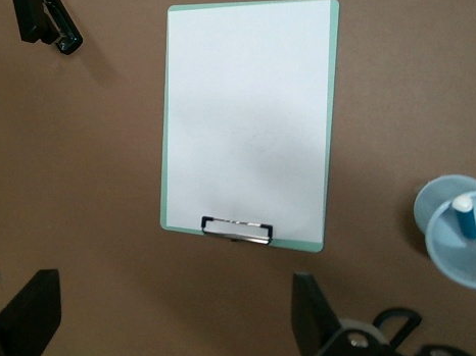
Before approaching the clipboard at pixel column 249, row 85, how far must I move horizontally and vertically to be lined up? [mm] right 70, up 88
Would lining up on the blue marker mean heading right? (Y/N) Y.
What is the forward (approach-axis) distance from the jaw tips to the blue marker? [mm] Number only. 166
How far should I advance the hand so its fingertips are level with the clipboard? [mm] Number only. 354
